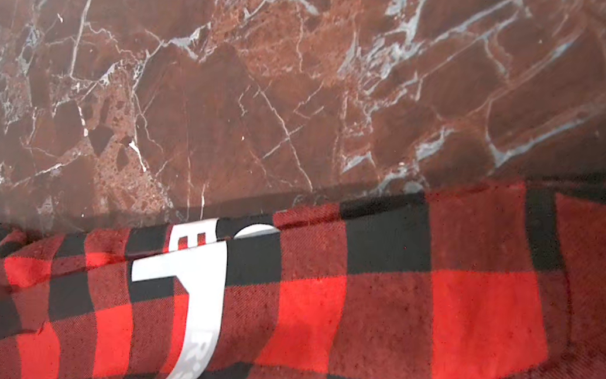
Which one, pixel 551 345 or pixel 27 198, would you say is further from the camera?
pixel 27 198

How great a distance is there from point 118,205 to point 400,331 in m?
0.224

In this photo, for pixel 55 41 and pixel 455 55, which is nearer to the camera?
pixel 455 55

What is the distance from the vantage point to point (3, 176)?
38.0cm

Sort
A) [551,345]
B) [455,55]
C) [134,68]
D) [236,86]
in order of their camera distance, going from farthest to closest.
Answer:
[134,68] → [236,86] → [455,55] → [551,345]

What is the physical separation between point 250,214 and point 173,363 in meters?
0.087

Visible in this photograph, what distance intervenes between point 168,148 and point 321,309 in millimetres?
153

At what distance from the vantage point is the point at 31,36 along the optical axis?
37.1cm

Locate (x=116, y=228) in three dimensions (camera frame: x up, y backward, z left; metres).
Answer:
(-0.026, -0.285, 0.136)

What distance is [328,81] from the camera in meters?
0.204

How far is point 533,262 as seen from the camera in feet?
0.420

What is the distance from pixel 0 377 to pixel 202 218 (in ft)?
0.624

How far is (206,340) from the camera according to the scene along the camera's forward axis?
20.2 cm

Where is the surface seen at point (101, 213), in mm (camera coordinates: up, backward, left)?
(-17, -296, 153)

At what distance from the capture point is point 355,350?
0.492 feet

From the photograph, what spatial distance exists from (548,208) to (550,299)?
0.086 feet

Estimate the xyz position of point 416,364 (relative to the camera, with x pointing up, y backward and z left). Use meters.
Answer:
(-0.056, -0.137, -0.039)

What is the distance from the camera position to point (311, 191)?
0.204m

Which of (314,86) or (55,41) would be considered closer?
(314,86)

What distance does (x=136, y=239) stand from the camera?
9.63 inches

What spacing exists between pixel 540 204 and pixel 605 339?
4.8 cm

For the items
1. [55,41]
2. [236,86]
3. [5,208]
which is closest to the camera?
[236,86]

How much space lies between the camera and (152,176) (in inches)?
10.56
